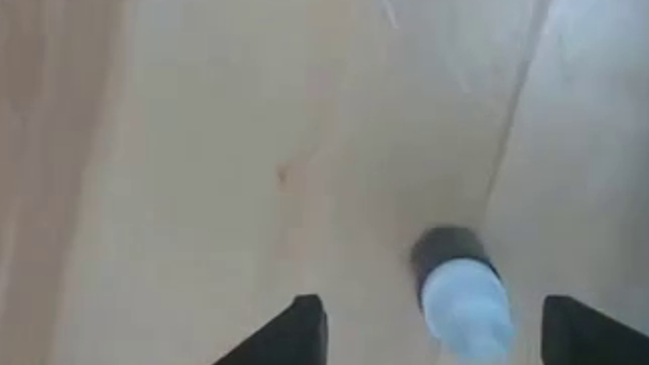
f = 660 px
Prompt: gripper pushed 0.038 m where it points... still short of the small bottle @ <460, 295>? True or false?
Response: False

